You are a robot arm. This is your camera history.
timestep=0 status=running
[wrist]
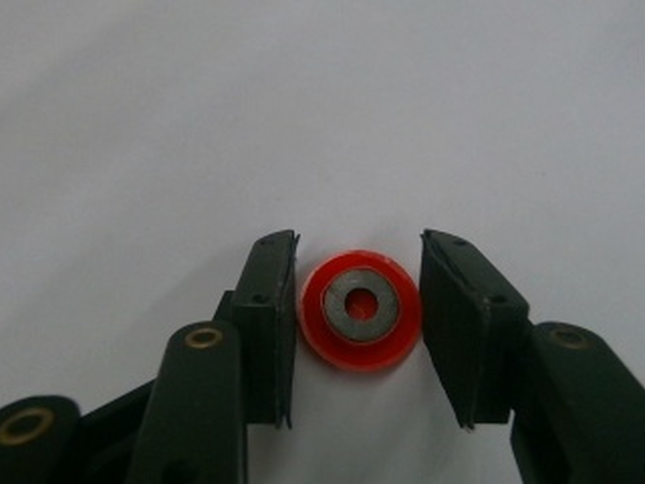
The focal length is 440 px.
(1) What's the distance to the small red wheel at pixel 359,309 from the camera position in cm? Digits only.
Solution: 10.8
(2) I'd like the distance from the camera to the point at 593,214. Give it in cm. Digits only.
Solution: 12.7
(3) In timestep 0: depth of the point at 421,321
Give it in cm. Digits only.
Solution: 9.5
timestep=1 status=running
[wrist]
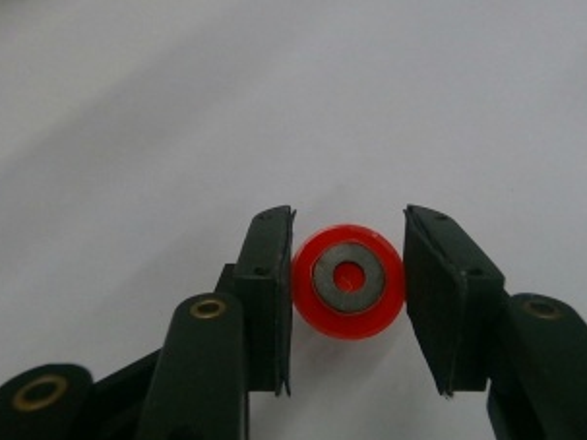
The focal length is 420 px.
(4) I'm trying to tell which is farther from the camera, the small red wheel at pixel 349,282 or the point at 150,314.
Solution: point at 150,314
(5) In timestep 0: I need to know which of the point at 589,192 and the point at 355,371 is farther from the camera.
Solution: point at 589,192
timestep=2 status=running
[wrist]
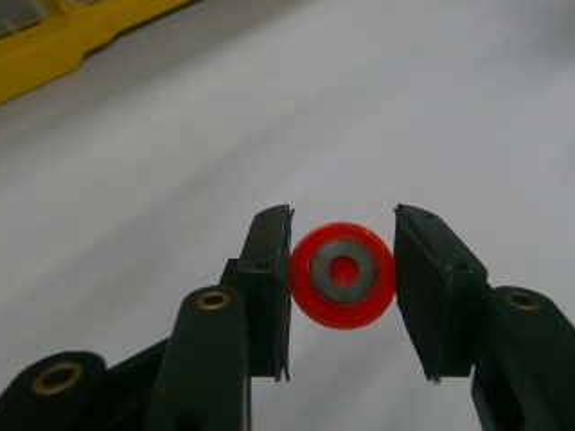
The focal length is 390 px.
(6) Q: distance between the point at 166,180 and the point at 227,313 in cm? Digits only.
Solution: 14.8
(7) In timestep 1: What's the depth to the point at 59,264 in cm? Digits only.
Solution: 13.4
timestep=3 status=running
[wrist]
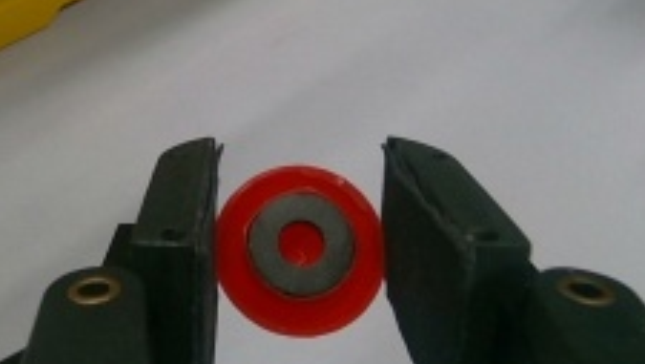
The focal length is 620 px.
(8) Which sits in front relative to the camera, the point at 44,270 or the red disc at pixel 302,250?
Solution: red disc at pixel 302,250
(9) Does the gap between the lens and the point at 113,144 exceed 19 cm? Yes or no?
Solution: yes
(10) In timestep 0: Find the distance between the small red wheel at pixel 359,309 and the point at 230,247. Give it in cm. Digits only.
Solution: 3.8
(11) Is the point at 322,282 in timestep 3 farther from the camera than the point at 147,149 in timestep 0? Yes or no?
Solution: no
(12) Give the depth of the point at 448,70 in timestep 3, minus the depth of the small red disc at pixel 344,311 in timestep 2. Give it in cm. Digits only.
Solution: 23.2
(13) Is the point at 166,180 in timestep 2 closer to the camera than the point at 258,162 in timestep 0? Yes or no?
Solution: no
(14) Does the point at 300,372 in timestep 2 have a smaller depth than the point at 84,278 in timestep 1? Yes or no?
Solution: no
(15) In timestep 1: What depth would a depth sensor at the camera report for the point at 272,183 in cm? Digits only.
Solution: 15.0
